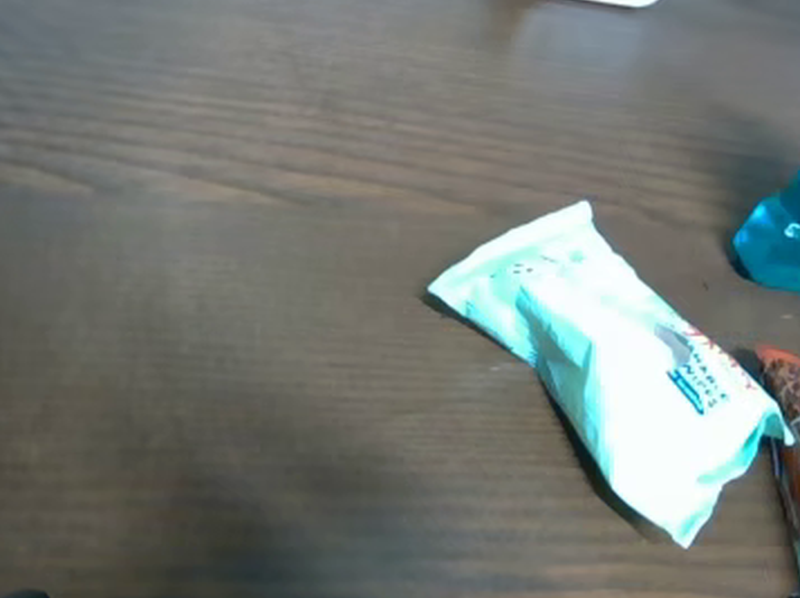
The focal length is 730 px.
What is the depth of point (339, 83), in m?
0.35
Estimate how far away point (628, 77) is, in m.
0.41
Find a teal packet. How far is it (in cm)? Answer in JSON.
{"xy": [668, 410], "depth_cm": 22.9}
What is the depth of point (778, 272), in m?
0.31
